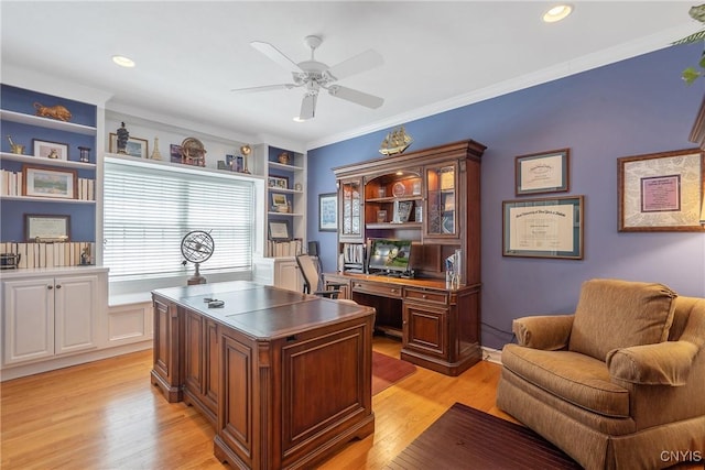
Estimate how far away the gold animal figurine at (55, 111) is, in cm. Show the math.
Edges: (34, 107), (71, 115)
True span ≈ 37.5 cm
Apparent span = √((71 - 34)² + (115 - 107)²) = 38 px
Focal length ≈ 320 px
Depth = focal length · true span / apparent span = 320 · 37.5 / 38 = 315.8 cm
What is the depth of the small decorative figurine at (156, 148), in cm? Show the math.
Edges: (158, 137), (153, 159)
True span ≈ 28.0 cm
Apparent span = √((158 - 153)² + (159 - 137)²) = 23 px
Depth = focal length · true span / apparent span = 320 · 28.0 / 23 = 389.6 cm
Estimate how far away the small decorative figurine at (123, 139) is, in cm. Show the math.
Edges: (122, 121), (122, 154)
True span ≈ 36.7 cm
Apparent span = 154 - 121 = 33 px
Depth = focal length · true span / apparent span = 320 · 36.7 / 33 = 355.9 cm
